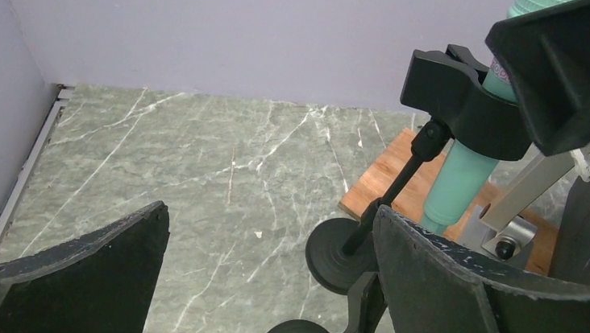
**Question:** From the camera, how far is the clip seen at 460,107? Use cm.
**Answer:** roughly 24 cm

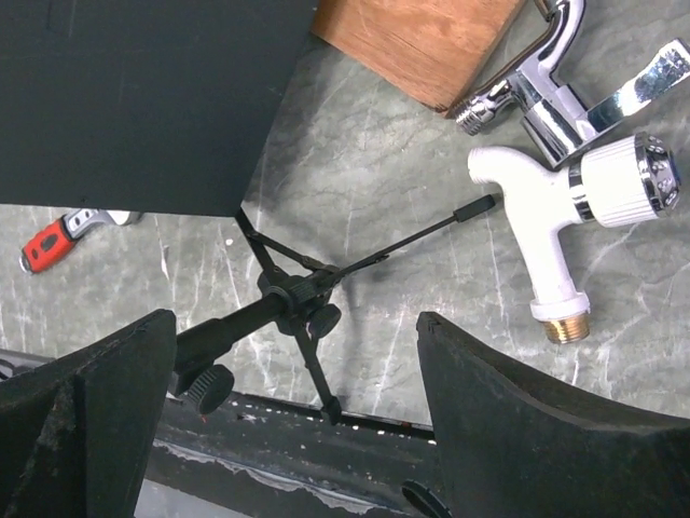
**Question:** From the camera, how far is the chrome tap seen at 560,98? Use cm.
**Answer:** roughly 22 cm

